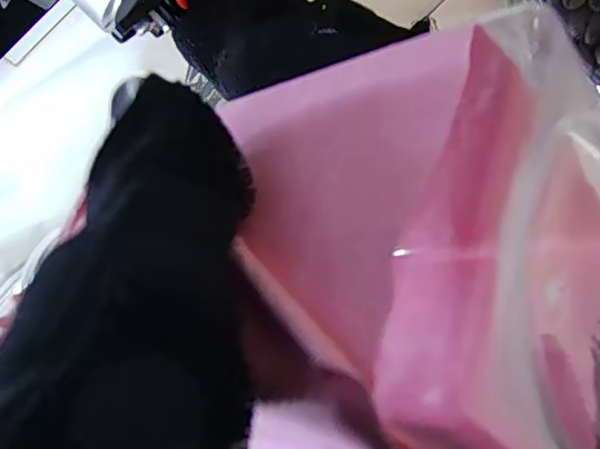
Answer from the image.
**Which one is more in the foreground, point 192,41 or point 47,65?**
point 192,41

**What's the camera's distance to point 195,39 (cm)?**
28

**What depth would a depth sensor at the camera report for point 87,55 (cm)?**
121

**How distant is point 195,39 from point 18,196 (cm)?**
102

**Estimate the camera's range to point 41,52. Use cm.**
134

